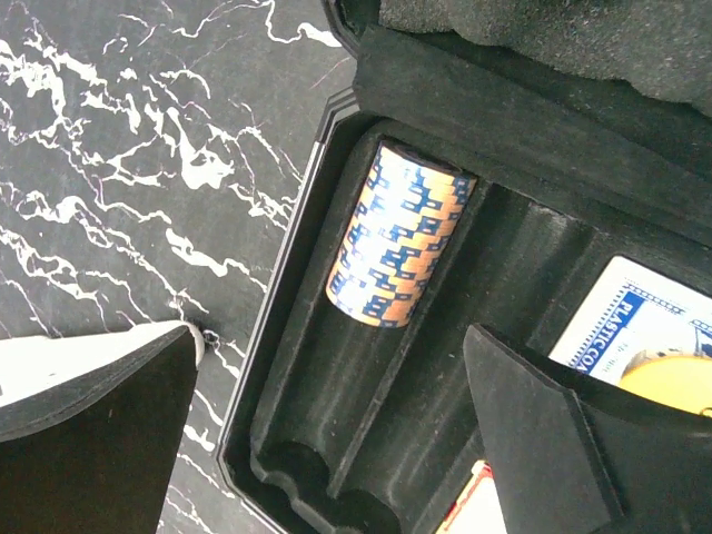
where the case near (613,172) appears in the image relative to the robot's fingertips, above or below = Above.
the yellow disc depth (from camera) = 0.15 m.
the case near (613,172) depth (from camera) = 0.13 m.
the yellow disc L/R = Right.
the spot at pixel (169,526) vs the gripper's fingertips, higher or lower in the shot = Lower.
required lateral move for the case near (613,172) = Right.
